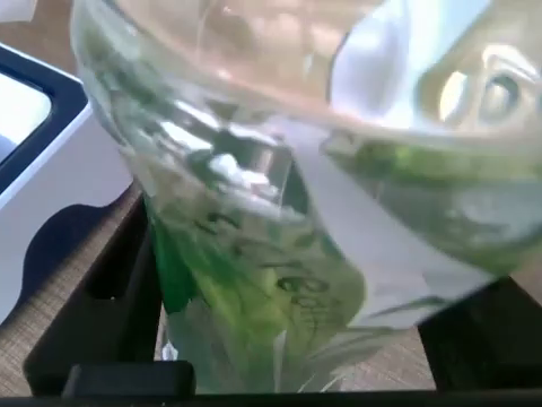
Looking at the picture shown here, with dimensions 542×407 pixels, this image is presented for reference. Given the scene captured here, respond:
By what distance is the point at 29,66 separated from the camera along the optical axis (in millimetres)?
168

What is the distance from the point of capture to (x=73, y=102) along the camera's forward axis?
0.164 meters

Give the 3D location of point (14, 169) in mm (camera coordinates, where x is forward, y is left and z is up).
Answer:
(145, 107, 14)

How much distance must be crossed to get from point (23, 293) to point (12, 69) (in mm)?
107

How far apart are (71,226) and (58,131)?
0.049m

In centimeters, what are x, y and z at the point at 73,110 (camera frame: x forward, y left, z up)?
(16.2, 9.1, 4.3)

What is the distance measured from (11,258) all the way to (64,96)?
0.077 m

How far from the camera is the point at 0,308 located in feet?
0.495

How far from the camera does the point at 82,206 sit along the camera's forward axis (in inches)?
7.07

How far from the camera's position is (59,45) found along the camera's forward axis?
25.4 centimetres

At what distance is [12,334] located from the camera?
0.529ft

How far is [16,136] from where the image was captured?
153 millimetres

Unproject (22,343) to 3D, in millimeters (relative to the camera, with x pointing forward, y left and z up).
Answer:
(160, 115, -65)

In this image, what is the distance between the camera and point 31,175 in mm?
146

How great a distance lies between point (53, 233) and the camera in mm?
166
